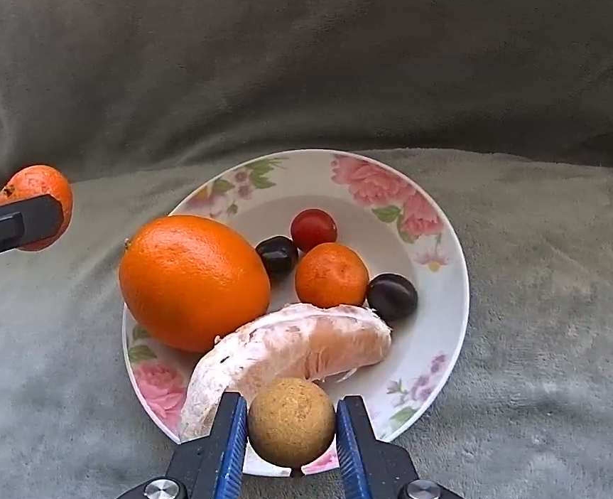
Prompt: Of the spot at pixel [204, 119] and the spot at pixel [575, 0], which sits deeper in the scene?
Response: spot at pixel [204, 119]

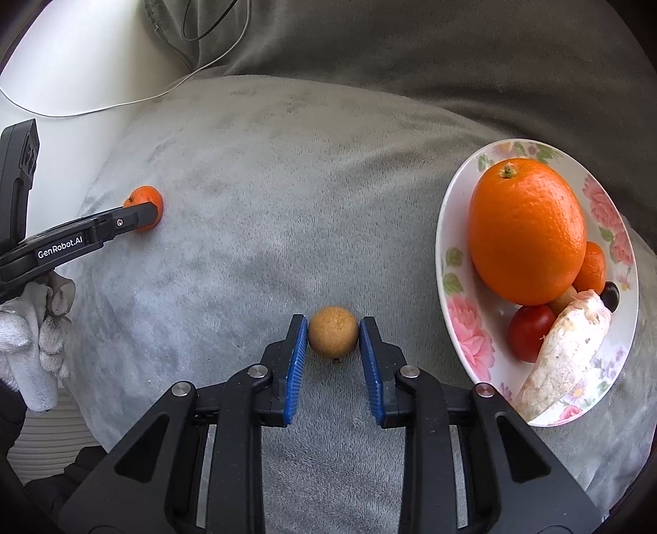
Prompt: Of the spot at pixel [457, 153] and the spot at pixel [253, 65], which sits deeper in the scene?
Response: spot at pixel [253, 65]

